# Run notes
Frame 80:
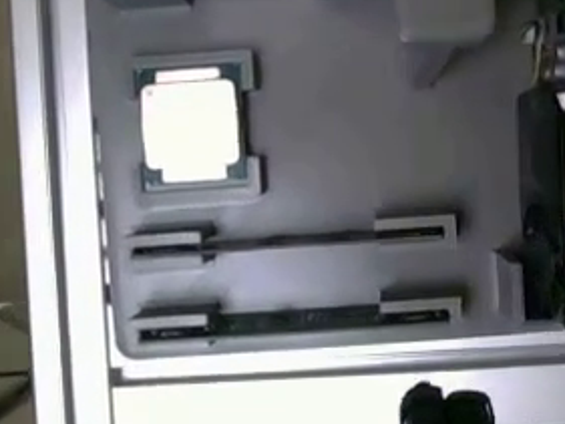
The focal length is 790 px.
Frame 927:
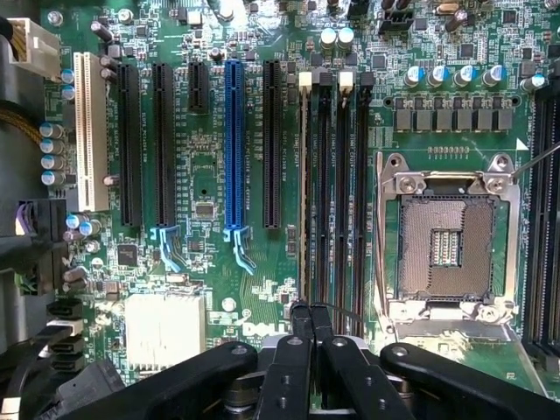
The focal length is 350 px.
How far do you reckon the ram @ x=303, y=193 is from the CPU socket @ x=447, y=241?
~84mm

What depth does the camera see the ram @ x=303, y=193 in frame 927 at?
~179mm

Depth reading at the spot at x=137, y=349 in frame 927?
~197mm

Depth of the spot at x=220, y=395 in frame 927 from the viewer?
~94mm

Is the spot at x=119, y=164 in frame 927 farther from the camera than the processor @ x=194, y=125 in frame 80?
no

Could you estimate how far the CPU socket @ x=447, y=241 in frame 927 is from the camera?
~188mm

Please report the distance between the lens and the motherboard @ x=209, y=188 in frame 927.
~197mm

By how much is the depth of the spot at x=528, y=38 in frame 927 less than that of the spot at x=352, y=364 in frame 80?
195mm

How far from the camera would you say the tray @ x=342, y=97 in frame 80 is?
~357mm

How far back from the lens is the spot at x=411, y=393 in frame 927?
~96mm

